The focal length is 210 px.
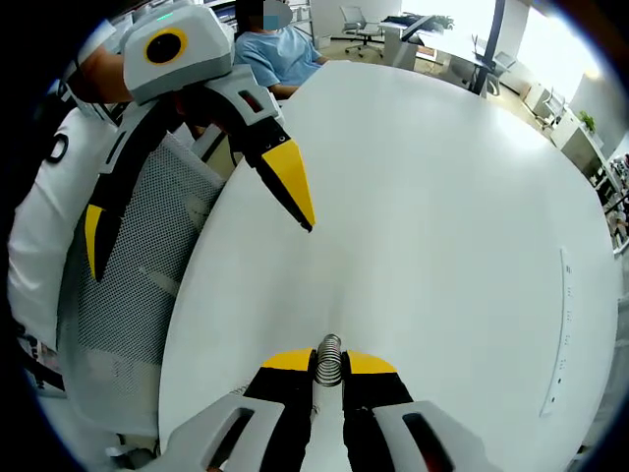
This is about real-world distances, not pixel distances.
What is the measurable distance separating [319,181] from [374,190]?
0.069 metres

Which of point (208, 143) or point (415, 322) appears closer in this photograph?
point (415, 322)

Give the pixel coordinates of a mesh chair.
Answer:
(129,294)

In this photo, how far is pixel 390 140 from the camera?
27.0 cm

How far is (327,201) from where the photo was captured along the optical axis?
241 millimetres

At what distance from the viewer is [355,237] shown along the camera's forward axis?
223mm

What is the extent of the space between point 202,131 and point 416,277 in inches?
68.39

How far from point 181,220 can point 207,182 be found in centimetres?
6.5

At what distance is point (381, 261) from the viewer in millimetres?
212

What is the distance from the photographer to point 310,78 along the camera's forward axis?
14.37 inches

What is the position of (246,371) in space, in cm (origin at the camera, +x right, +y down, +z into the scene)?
(-8.2, 12.5, 18.4)

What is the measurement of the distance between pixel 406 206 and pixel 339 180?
8.8 centimetres

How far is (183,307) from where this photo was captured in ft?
0.691

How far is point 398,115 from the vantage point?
0.959 feet

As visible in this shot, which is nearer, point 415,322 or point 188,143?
point 415,322

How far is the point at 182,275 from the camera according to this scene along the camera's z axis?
24.3 centimetres

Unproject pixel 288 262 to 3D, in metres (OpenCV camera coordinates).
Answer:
(-0.038, 0.010, 0.220)

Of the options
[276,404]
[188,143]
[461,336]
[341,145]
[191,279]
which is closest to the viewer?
[276,404]
